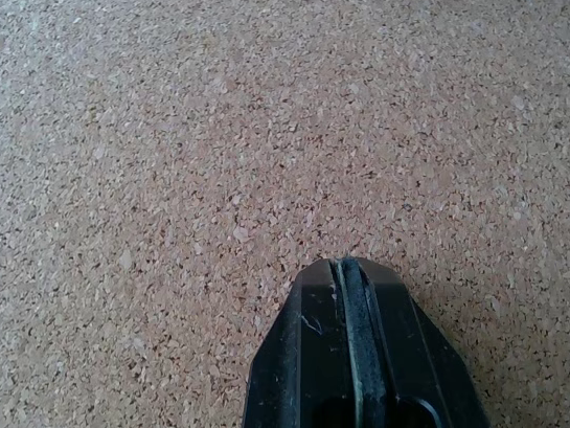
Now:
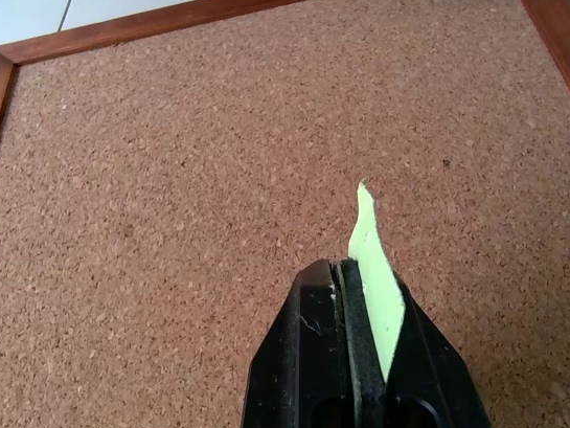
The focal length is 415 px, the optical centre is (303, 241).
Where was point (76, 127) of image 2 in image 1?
out of view
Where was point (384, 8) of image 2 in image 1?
out of view
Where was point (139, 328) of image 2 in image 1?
[127, 6]
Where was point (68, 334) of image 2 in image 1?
[59, 3]
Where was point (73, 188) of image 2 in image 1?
out of view
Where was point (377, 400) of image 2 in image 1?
on the gripper
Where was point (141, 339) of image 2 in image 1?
[127, 15]
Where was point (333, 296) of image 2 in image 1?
on the gripper
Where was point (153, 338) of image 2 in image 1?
[138, 15]
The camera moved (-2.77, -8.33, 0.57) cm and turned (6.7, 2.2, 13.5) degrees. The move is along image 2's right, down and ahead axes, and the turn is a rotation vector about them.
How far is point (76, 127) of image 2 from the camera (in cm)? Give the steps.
Match in image 1: out of view, so can't triangulate
Depth by eye ≈ 20.1 cm
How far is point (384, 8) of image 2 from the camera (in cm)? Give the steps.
Match in image 1: out of view, so can't triangulate
Depth by eye ≈ 20.0 cm
